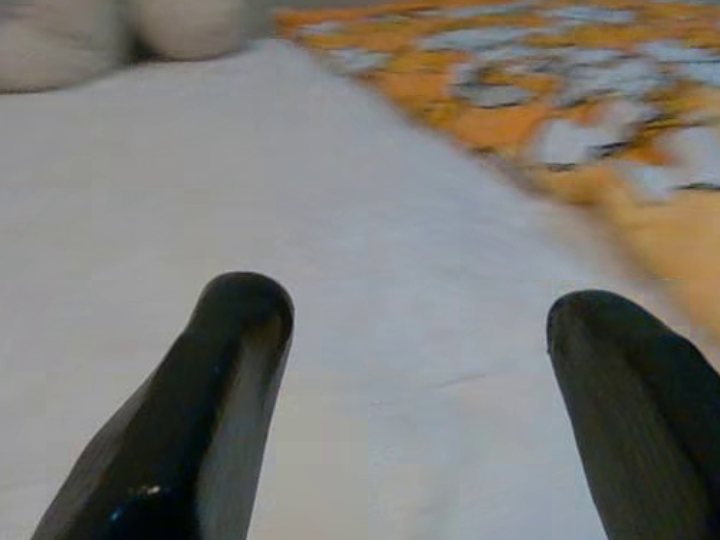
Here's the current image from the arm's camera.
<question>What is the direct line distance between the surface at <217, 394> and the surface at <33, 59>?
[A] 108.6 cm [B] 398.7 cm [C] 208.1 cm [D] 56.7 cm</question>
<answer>A</answer>
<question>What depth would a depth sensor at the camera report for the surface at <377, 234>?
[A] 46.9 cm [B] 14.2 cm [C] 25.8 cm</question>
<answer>A</answer>
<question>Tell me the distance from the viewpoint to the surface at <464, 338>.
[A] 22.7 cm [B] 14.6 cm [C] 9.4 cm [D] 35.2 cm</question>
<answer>D</answer>
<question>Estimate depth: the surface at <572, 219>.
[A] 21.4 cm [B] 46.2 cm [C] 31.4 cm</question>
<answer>B</answer>
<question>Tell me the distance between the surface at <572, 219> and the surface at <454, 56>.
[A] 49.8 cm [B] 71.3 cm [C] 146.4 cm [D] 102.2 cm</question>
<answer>A</answer>
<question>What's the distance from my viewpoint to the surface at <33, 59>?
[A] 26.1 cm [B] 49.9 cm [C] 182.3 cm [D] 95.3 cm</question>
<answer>D</answer>
